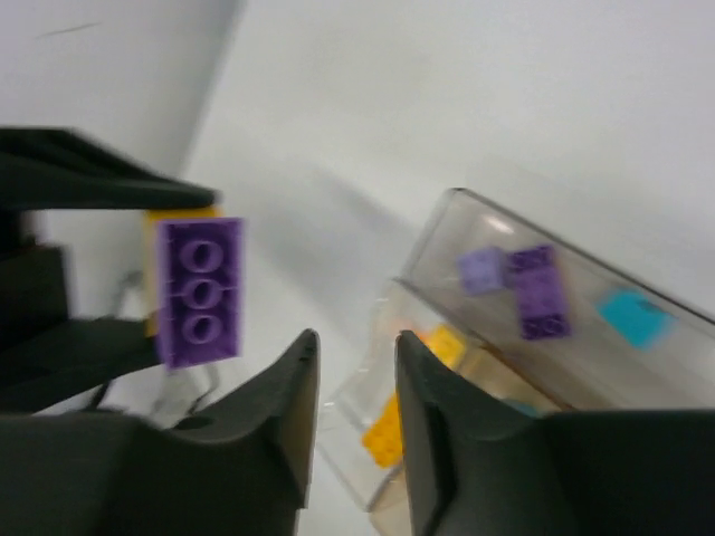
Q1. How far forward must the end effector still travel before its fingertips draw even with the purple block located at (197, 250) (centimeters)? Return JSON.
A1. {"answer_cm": 4.4}

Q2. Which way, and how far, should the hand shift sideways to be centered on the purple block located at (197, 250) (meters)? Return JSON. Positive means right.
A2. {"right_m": -0.065}

